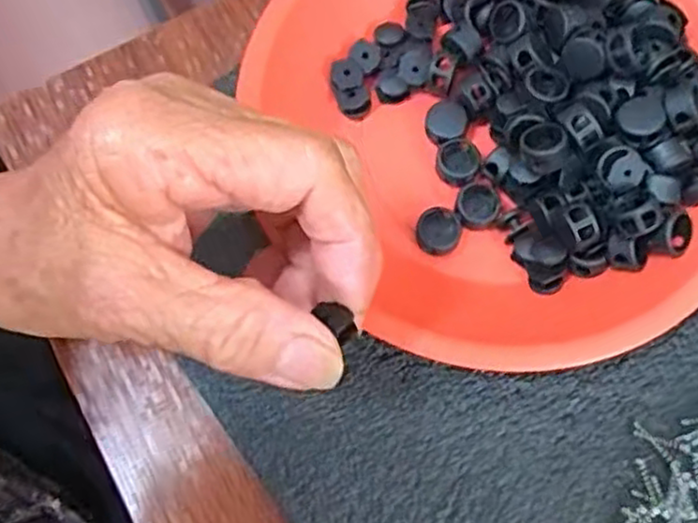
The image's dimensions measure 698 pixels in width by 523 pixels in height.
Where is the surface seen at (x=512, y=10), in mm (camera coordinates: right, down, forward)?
(66, -101, 273)

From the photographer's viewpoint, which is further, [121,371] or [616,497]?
[121,371]

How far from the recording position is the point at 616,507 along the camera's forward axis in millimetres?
239

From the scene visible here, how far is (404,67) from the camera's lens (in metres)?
0.281

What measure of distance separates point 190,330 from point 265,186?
0.039 metres

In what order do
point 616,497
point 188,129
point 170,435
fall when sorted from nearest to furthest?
point 188,129, point 616,497, point 170,435

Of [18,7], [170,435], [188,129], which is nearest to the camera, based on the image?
[188,129]

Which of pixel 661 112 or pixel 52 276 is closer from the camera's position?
pixel 52 276

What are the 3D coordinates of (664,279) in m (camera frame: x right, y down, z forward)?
(0.113, 0.007, 0.241)

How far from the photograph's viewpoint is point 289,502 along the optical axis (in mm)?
248

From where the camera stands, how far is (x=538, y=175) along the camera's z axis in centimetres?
24.9

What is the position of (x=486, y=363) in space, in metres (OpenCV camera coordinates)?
(0.046, 0.034, 0.232)

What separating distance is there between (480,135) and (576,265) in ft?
0.223

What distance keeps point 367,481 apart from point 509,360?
6.6 centimetres

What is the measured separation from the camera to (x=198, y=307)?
0.564ft

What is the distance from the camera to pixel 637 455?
0.243 meters

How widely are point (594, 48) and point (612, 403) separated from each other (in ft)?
0.430

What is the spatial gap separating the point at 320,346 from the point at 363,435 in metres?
0.086

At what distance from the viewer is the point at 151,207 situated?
16.6cm

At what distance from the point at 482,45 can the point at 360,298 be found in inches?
5.64

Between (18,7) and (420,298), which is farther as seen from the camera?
(18,7)

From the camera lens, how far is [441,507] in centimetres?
24.4

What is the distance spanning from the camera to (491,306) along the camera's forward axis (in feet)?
0.829
